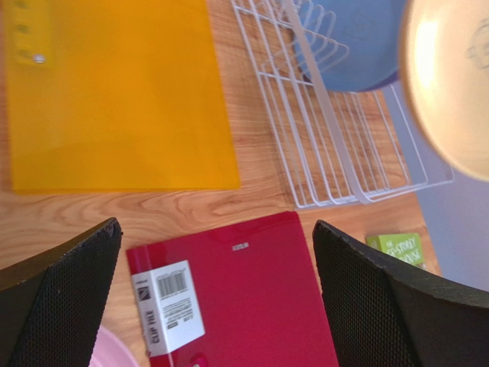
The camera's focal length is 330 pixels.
If the gripper must move toward the red folder @ (254, 274), should it shift left or right in the camera image?
right

If the image were rotated a full 360 degrees, which side would the pink plate @ (109, 344) be on, right or left?
left

